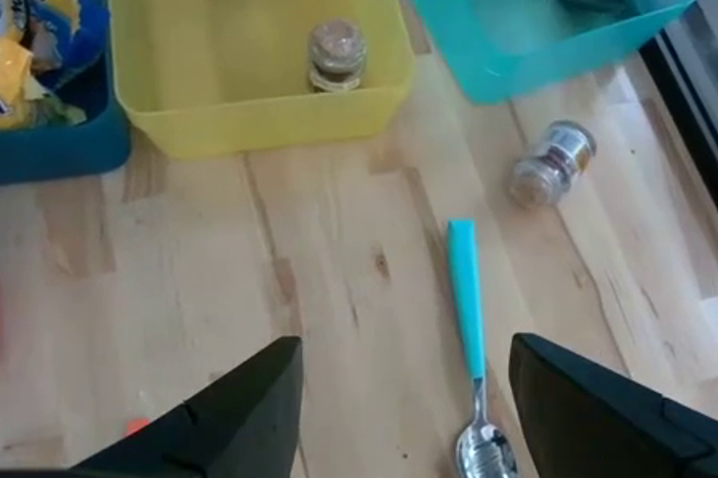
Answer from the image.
the metal spoon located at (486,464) alignment move from the gripper axis - Right by 6.0 centimetres, down by 16.2 centimetres.
the spice jar located at (547,171) lateral offset from jaws - Right by 11.4 centimetres.
fingertip advance needed to reach the metal spoon - 15.7 centimetres.
fingertips to the spice jar located at (547,171) along approach axis - 26.8 centimetres.
